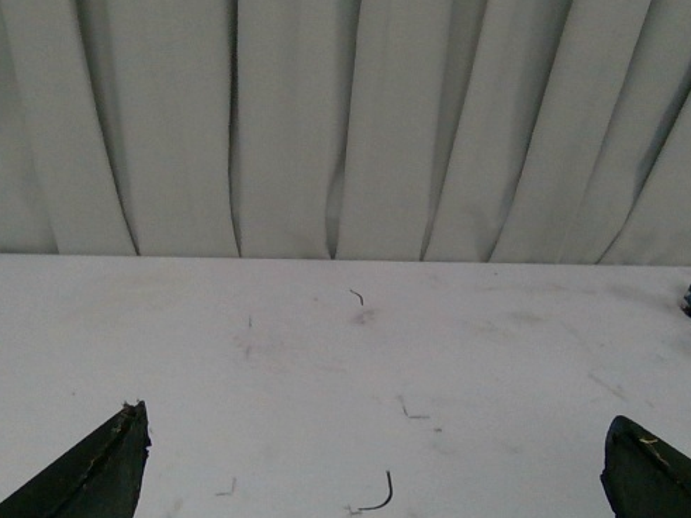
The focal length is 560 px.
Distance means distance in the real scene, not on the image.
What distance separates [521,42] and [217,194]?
351 mm

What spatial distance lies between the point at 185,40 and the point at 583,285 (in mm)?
522

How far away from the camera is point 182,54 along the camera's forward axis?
0.546 m

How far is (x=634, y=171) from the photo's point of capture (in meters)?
0.646

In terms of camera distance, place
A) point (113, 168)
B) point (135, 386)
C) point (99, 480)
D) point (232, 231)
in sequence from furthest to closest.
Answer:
point (232, 231)
point (113, 168)
point (135, 386)
point (99, 480)

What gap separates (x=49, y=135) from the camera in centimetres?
57.5

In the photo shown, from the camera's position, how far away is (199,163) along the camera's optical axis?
2.002 feet

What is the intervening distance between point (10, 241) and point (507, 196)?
59.8 centimetres

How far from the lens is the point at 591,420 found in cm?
47.9

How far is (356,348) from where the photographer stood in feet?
1.799

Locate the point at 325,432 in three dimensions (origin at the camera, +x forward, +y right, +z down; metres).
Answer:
(0.446, -0.016, 0.141)

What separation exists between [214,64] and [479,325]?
0.377 metres

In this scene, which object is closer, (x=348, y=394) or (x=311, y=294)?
(x=348, y=394)

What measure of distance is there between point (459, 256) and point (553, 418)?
10.78 inches

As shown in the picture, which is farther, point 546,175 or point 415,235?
point 415,235

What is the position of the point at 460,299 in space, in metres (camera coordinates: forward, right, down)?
(0.640, 0.130, 0.046)

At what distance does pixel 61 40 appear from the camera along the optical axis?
1.718ft

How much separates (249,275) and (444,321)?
23.1cm

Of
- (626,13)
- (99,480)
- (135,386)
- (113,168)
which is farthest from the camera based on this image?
(113,168)

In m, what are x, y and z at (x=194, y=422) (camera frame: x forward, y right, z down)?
(0.446, -0.123, 0.134)

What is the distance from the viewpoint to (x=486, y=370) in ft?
1.740

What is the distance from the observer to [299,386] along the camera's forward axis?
493mm

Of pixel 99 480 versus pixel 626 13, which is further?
pixel 626 13
